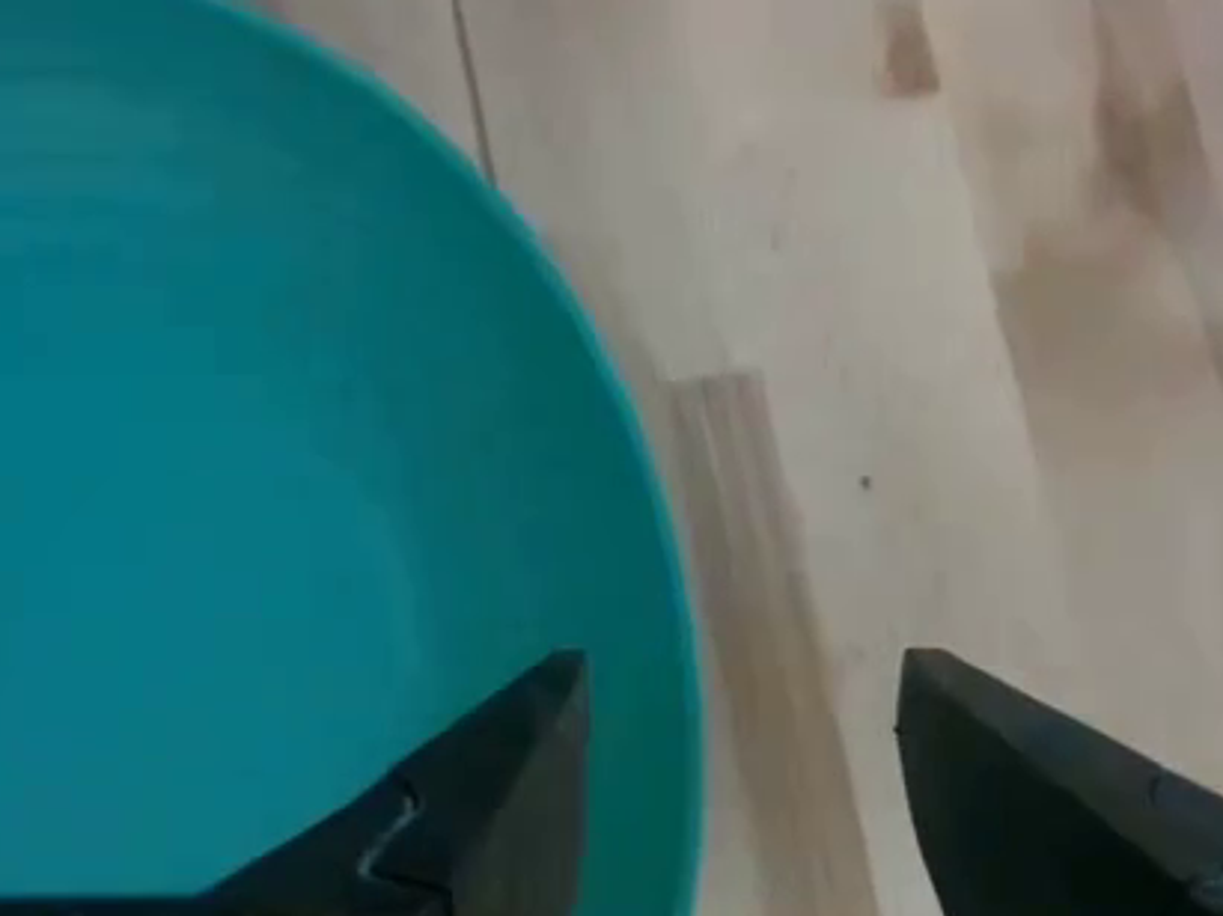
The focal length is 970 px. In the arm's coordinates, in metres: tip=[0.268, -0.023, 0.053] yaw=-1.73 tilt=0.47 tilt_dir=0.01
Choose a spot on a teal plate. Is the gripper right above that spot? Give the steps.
Teal plate: pixel (197, 486)
Going straight down, the gripper lands at: (777, 666)
Offset right in the picture ≈ -0.104 m
Offset up in the picture ≈ 0.032 m
Picture right, in the arm's axes = (cos(yaw), sin(yaw)) = (cos(-1.73), sin(-1.73)) = (-0.159, -0.987)
Picture up, in the arm's axes = (-sin(yaw), cos(yaw)) = (0.987, -0.159)
Move = offset right * picture right + offset up * picture up = -0.104 * (-0.159, -0.987) + 0.032 * (0.987, -0.159) = (0.048, 0.098) m
Goal = tip + move = (0.268, -0.023) + (0.048, 0.098) = (0.316, 0.075) m
Length of the move = sqrt(0.048^2 + 0.098^2) = 0.109 m
Lined up (within 0.02 m)? 0.109 >= 0.02, so no
